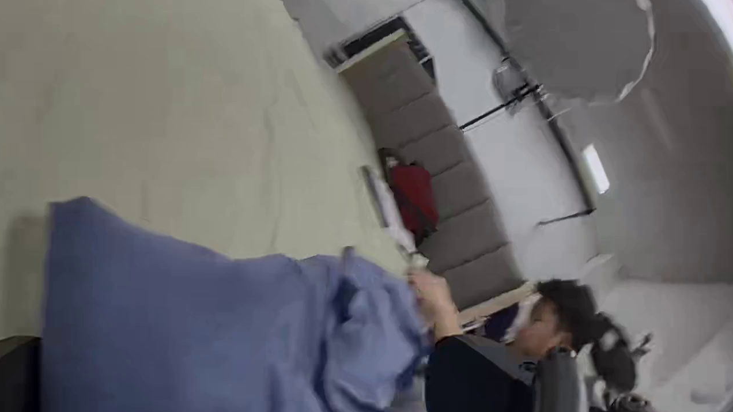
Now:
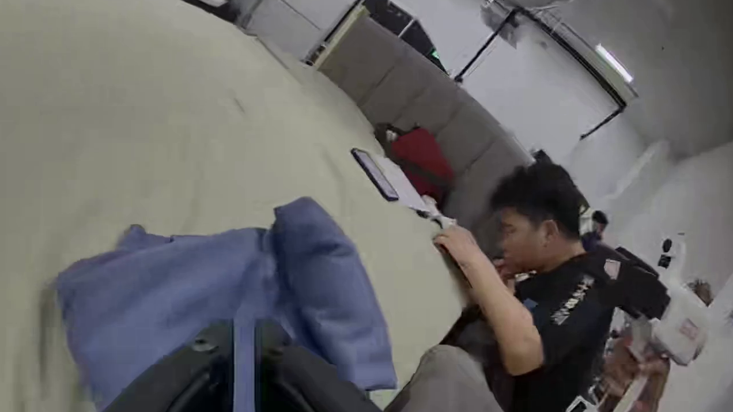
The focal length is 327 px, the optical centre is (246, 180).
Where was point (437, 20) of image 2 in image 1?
[450, 66]
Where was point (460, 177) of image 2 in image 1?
[443, 222]
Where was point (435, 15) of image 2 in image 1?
[450, 61]
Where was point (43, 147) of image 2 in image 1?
[151, 76]
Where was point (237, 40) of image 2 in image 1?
[286, 20]
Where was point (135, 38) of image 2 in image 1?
out of view
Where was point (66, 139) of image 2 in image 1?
[173, 75]
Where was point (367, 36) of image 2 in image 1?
[400, 62]
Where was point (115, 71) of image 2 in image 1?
[207, 13]
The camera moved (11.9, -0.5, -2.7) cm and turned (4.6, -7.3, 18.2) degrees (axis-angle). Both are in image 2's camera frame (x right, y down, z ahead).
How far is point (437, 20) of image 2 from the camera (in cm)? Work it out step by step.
Match in image 1: (450, 66)
Lens distortion: too large to triangulate
Depth ~ 576.8 cm
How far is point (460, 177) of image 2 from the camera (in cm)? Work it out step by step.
Match in image 1: (443, 222)
Lens distortion: too large to triangulate
Depth ~ 92.7 cm
